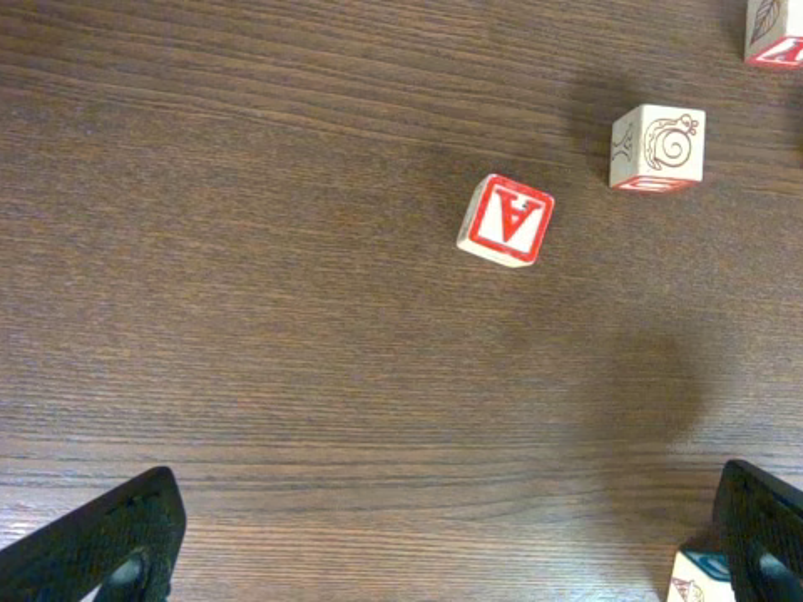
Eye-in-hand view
Input: When the red-faced cube at (x=509, y=214) is pulled away from the snail-print block at (x=658, y=134), which side of the red-faced cube at (x=509, y=214) goes last, left or right?
Output: Right.
Input: If you sort the snail-print block at (x=658, y=134) and the red-faced cube at (x=509, y=214) by negative x ascending, which is at index 0, the snail-print block at (x=658, y=134) or the red-faced cube at (x=509, y=214)?
Output: The snail-print block.
